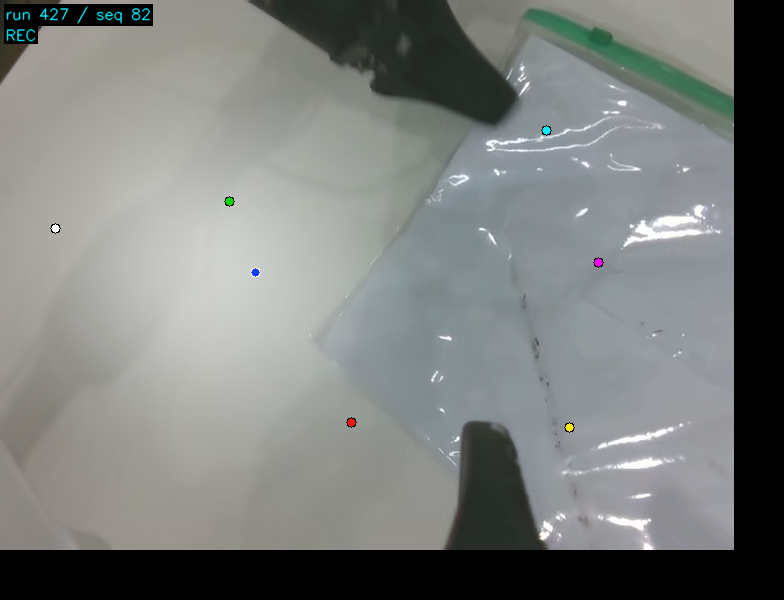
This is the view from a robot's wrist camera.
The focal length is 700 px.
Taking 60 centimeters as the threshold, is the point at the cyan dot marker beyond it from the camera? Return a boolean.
false

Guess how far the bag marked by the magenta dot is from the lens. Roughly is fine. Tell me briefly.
Roughly 35 centimeters.

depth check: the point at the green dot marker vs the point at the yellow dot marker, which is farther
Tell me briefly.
The point at the green dot marker is more distant.

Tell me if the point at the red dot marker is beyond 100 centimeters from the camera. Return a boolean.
false

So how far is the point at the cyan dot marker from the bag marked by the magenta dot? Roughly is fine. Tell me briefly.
Roughly 8 centimeters.

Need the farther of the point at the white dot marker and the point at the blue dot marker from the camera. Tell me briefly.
That would be the point at the white dot marker.

